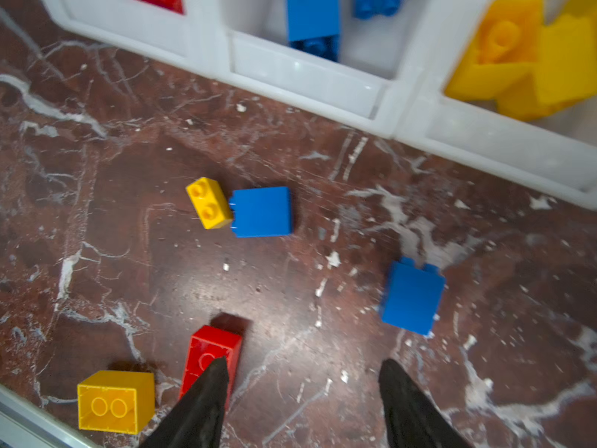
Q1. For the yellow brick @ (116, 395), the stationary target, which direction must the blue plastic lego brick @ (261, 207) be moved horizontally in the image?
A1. left

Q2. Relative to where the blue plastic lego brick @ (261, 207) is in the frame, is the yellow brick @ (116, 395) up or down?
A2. down

